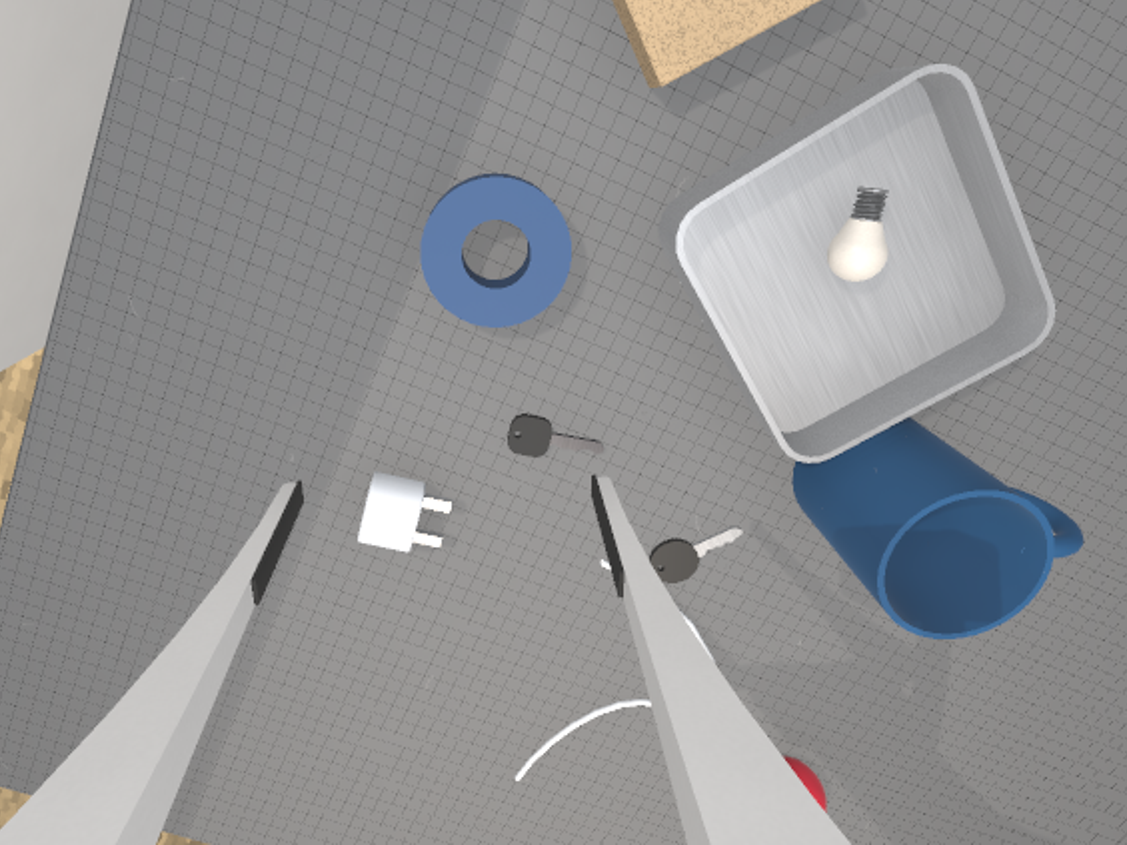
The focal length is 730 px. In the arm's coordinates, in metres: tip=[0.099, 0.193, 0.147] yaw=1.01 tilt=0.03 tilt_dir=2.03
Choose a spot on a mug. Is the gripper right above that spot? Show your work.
Mug: at (944, 552)
Where the gripper would land: (459, 296)
Offset right in the image ≈ 0.242 m
Offset up in the image ≈ -0.134 m
Image right, in the arm's axes = (cos(yaw), sin(yaw)) = (cos(1.01), sin(1.01)) = (0.532, 0.847)
Image up, in the arm's axes = (-sin(yaw), cos(yaw)) = (-0.847, 0.532)
Move = offset right × image right + offset up × image up = 0.242 × (0.532, 0.847) + (-0.134) × (-0.847, 0.532) = (0.242, 0.134) m
Goal = tip + move = (0.099, 0.193) + (0.242, 0.134) = (0.341, 0.327) m
Length of the move = √(0.242² + 0.134²) = 0.277 m
Lined up (within 0.02 m)? 0.277 ≥ 0.02, so no
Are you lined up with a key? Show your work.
Key: at (544, 438)
Where the gripper would land: (459, 296)
Offset right in the image ≈ 0.042 m
Offset up in the image ≈ -0.082 m
Image right, in the arm's axes = (cos(yaw), sin(yaw)) = (cos(1.01), sin(1.01)) = (0.532, 0.847)
Image up, in the arm's axes = (-sin(yaw), cos(yaw)) = (-0.847, 0.532)
Move = offset right × image right + offset up × image up = 0.042 × (0.532, 0.847) + (-0.082) × (-0.847, 0.532) = (0.092, -0.008) m
Goal = tip + move = (0.099, 0.193) + (0.092, -0.008) = (0.191, 0.185) m
Length of the move = √(0.092² + (-0.008)²) = 0.092 m
Lined up (within 0.02 m)? 0.092 ≥ 0.02, so no
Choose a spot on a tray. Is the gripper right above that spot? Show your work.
Tray: at (894, 322)
Where the gripper would land: (459, 296)
Offset right in the image ≈ 0.219 m
Offset up in the image ≈ -0.023 m
Image right, in the arm's axes = (cos(yaw), sin(yaw)) = (cos(1.01), sin(1.01)) = (0.532, 0.847)
Image up, in the arm's axes = (-sin(yaw), cos(yaw)) = (-0.847, 0.532)
Move = offset right × image right + offset up × image up = 0.219 × (0.532, 0.847) + (-0.023) × (-0.847, 0.532) = (0.136, 0.173) m
Goal = tip + move = (0.099, 0.193) + (0.136, 0.173) = (0.235, 0.366) m
Length of the move = √(0.136² + 0.173²) = 0.220 m
Lined up (within 0.02 m)? 0.220 ≥ 0.02, so no
